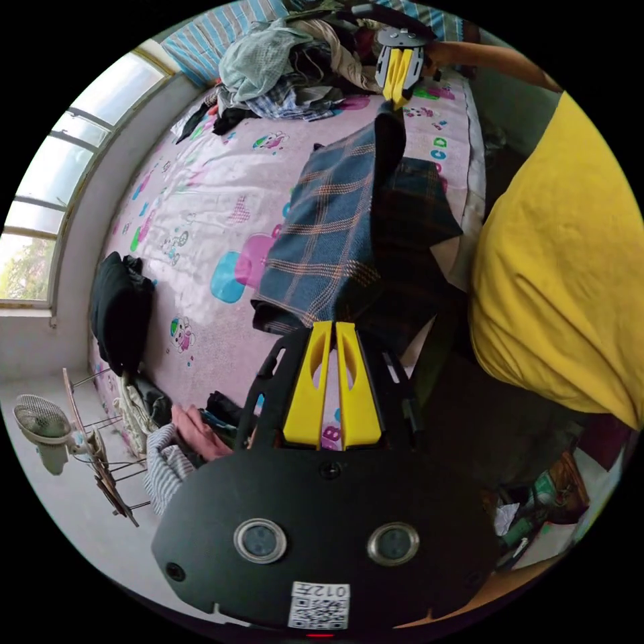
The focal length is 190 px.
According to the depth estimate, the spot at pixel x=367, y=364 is 0.089 m from the camera.
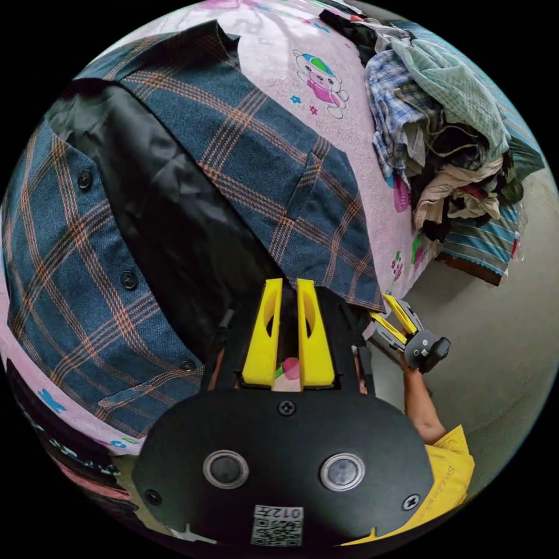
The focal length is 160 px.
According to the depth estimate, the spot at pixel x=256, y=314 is 0.091 m from the camera.
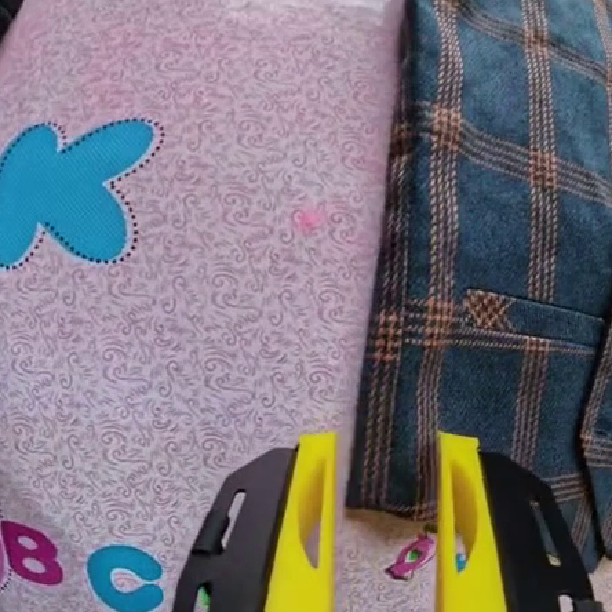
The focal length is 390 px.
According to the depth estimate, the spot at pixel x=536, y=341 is 0.172 m from the camera.
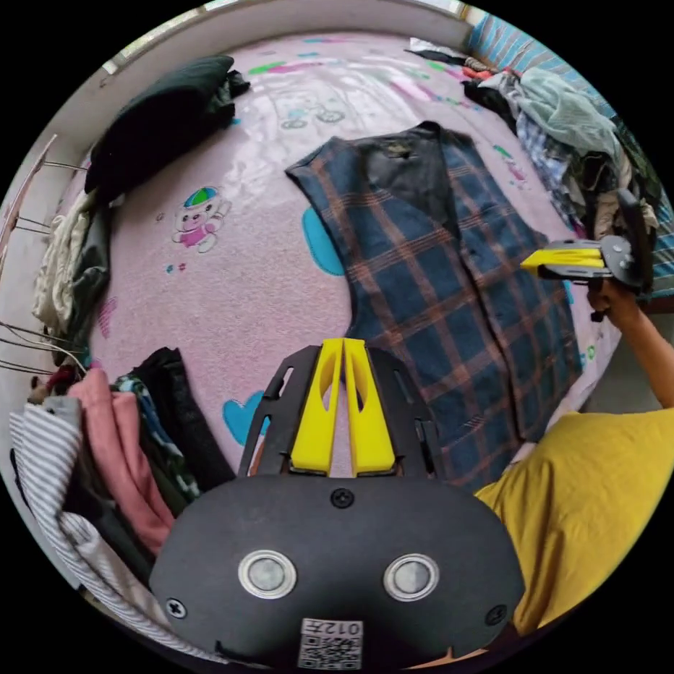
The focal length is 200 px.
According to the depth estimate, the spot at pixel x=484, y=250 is 0.250 m from the camera.
